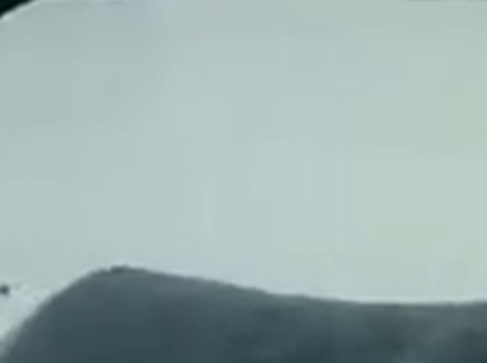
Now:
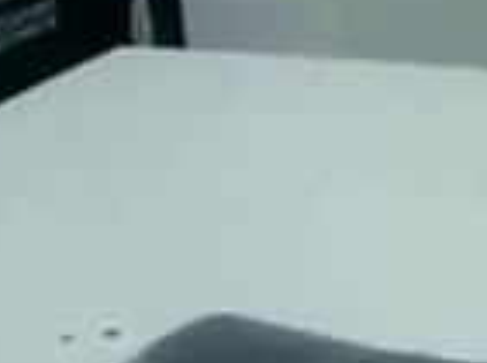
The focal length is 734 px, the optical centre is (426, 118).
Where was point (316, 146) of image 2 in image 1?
[234, 83]
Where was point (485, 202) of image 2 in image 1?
[412, 131]
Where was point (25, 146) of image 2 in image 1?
out of view
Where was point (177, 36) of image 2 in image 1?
out of view
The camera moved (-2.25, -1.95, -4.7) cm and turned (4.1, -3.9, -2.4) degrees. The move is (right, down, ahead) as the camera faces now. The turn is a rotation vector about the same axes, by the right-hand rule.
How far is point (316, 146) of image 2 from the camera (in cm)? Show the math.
In image 1: (234, 83)
Lens distortion: too large to triangulate
Depth by eye ≈ 73.8 cm
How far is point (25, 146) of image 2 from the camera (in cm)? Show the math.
In image 1: out of view, so can't triangulate
Depth by eye ≈ 75.8 cm
